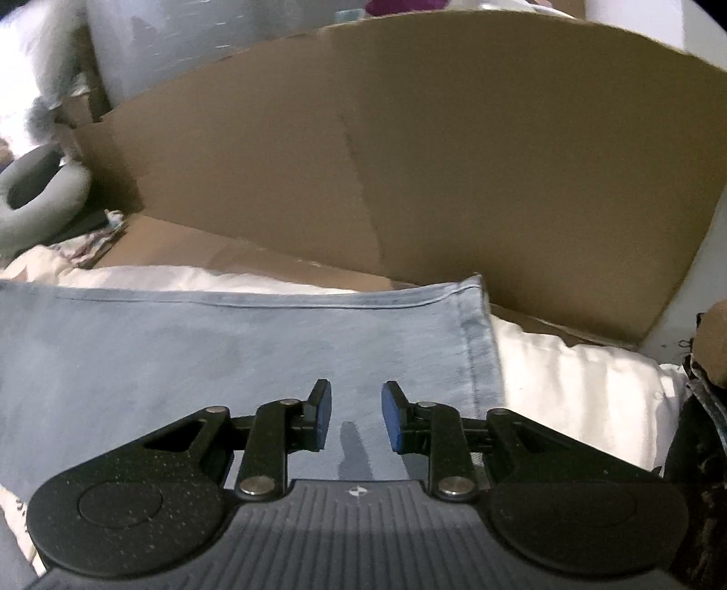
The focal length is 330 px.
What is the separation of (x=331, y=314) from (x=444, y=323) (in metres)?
0.08

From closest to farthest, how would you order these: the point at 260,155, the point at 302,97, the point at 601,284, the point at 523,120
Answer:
the point at 523,120 < the point at 601,284 < the point at 302,97 < the point at 260,155

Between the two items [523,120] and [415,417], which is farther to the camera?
[523,120]

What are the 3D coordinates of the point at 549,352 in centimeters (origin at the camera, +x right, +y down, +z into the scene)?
(11.8, 3.1, 18.1)

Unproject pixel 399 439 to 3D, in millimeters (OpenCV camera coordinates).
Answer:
(12, 38, 88)

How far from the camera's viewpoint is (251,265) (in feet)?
1.08

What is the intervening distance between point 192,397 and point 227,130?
0.23 meters

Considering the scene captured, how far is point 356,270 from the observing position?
11.62 inches

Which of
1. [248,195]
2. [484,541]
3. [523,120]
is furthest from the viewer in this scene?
[248,195]

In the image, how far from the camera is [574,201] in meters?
0.14

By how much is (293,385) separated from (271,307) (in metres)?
0.07

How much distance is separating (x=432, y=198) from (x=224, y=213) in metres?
0.26

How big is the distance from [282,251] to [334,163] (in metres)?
0.13

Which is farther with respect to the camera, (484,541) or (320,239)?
(320,239)

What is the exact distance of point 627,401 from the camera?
0.15 metres

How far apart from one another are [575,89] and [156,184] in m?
0.51

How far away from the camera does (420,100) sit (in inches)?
6.09

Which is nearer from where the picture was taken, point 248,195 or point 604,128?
point 604,128

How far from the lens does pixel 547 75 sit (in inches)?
4.19

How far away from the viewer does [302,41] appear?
17.0cm

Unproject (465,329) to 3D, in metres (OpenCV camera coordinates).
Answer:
(0.066, 0.017, 0.196)

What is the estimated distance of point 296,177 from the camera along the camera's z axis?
10.24 inches

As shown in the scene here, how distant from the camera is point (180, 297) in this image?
26.5cm
